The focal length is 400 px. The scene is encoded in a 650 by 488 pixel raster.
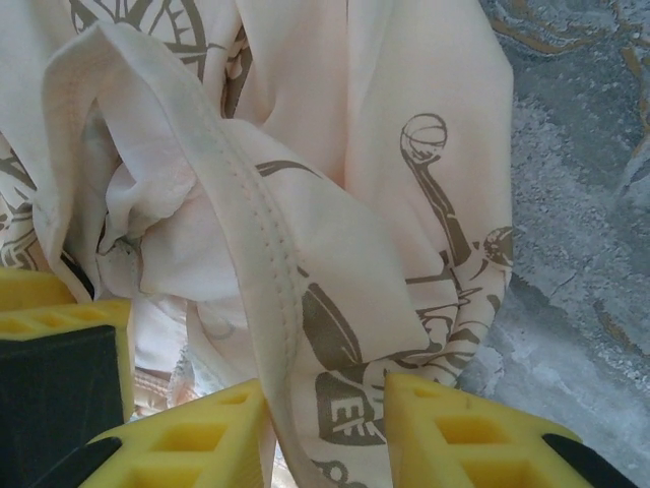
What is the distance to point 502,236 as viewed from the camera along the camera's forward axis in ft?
0.38

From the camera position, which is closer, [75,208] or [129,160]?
[129,160]

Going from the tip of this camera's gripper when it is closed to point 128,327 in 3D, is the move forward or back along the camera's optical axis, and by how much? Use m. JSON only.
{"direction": "forward", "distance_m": 0.026}

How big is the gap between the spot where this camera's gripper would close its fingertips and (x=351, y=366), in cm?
0.9

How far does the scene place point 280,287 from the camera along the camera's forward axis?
0.281ft

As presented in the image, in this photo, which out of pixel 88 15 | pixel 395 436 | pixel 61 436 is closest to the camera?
pixel 395 436

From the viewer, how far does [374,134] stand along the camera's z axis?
0.12m

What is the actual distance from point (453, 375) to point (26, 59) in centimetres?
19.1

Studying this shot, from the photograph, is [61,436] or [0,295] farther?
[0,295]

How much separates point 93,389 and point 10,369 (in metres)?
0.03

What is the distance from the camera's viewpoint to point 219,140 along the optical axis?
8.7cm

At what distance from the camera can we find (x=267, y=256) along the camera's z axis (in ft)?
0.28

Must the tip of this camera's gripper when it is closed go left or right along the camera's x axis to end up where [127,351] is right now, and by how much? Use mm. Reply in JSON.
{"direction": "left", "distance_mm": 60}

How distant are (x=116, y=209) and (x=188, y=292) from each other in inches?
1.35

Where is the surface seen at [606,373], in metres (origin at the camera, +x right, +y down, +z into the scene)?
(0.091, 0.042, 0.127)

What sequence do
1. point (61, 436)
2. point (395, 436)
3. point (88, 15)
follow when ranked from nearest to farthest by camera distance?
point (395, 436), point (61, 436), point (88, 15)

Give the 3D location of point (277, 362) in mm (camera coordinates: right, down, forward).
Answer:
(-10, 25, 84)

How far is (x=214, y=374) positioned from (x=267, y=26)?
12.0 cm

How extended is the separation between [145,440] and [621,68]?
0.538ft

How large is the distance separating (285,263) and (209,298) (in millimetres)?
53

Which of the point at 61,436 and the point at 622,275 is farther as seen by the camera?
the point at 622,275

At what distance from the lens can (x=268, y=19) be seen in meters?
0.12

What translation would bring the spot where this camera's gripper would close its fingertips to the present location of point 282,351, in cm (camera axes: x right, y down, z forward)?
(-1.0, -1.3, -0.8)

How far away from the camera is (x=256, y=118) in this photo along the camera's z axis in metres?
0.13

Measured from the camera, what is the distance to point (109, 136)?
129 millimetres

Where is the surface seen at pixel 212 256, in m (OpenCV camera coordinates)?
(-0.035, 0.004, 0.122)

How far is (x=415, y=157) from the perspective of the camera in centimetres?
12.1
